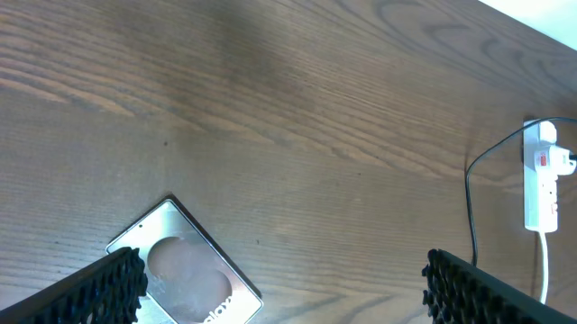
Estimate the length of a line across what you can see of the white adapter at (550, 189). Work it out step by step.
True size ≈ 20.5 cm
Endpoints: (549, 121), (551, 231)
Size in pixels = √((551 - 549)² + (231 - 121)²) = 110 px
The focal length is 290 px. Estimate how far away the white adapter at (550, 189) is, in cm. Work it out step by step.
Distance = focal length × true size / size in pixels = 290 × 20.5 / 110 = 54.0 cm
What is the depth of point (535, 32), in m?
0.622
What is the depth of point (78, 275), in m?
0.072
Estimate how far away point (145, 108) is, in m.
0.317
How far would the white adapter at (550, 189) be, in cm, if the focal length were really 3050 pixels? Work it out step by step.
Distance = focal length × true size / size in pixels = 3050 × 20.5 / 110 = 568.4 cm
